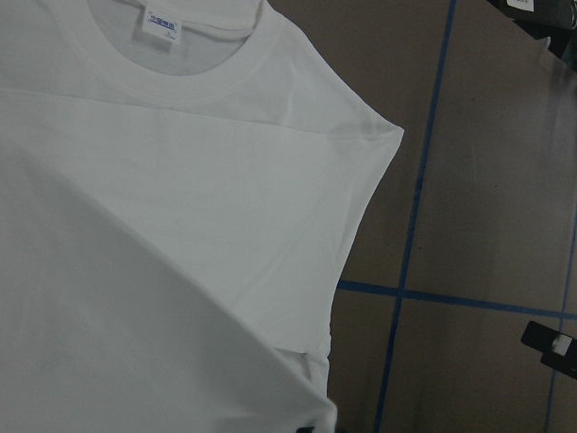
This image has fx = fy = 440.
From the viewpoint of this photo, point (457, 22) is fifty-six centimetres away.
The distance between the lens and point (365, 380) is forty-nine centimetres.
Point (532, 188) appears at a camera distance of sixty-seven centimetres.
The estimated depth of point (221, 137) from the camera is thirty-nine centimetres.
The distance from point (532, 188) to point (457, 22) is twenty-eight centimetres.
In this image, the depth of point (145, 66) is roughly thirty-five centimetres.
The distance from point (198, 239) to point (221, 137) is nine centimetres.
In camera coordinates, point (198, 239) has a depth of thirty-eight centimetres.
